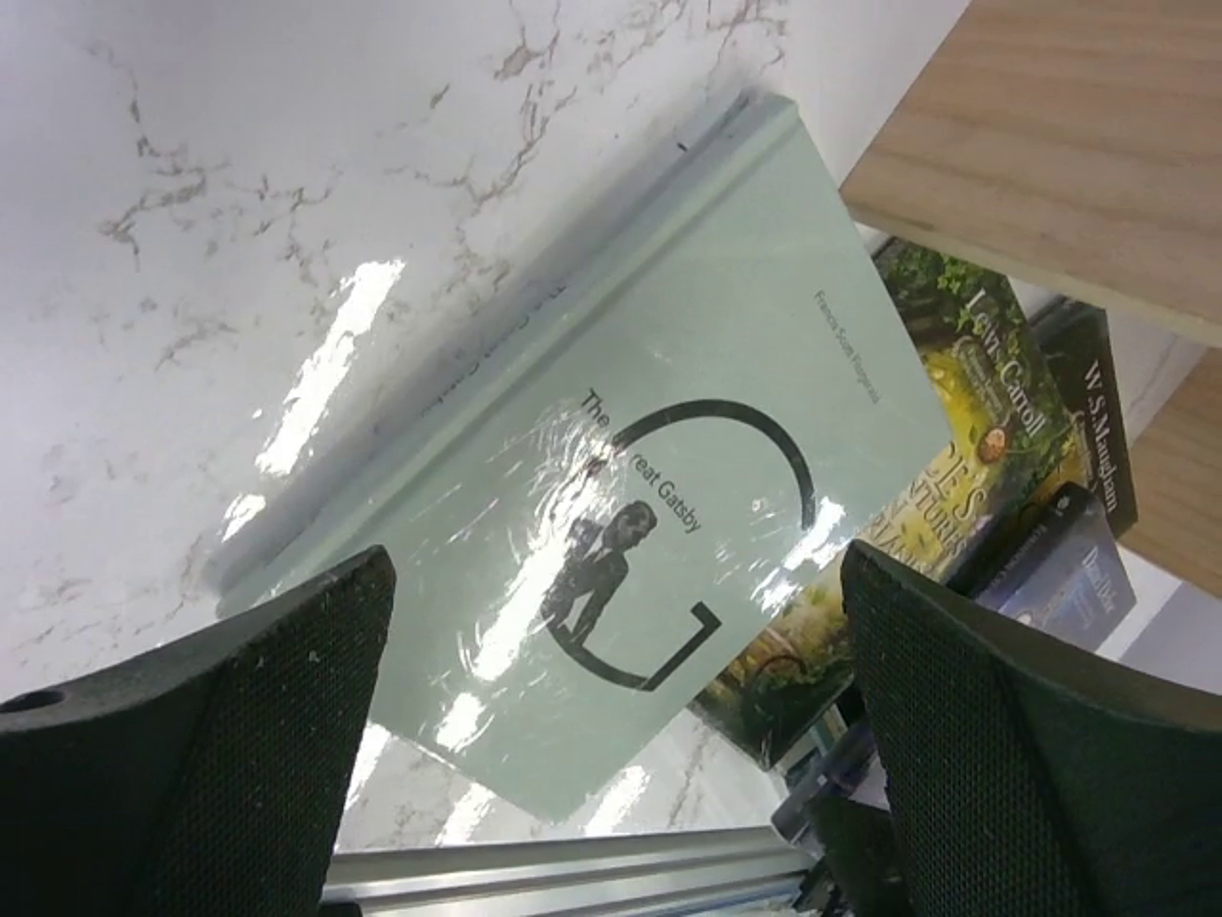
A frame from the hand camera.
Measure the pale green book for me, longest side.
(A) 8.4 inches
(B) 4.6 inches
A
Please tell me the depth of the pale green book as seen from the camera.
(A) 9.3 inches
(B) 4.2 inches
A
